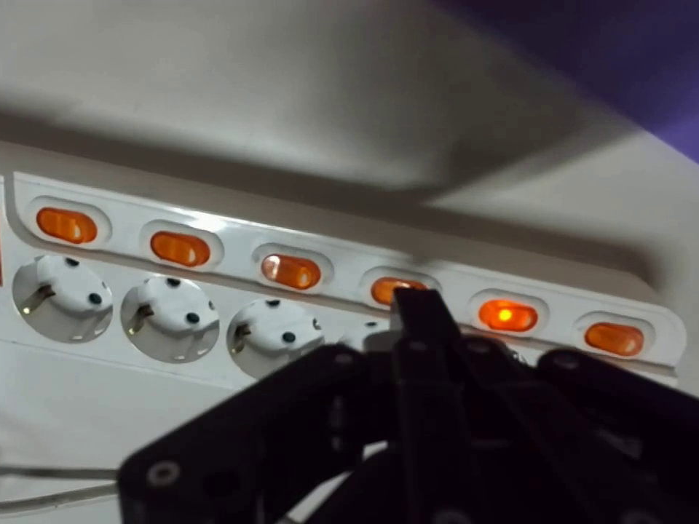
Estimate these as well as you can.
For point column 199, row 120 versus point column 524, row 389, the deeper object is point column 199, row 120.
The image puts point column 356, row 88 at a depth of two hundred five millimetres.
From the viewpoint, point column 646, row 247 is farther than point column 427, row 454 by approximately one hundred forty-nine millimetres.
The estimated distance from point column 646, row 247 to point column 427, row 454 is one hundred ninety millimetres.
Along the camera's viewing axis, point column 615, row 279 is two hundred twenty-two millimetres out.
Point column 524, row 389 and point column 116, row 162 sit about one hundred eighty-four millimetres from each other.
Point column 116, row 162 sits two hundred seventeen millimetres from the camera.
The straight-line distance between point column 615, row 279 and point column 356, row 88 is one hundred twenty-nine millimetres.
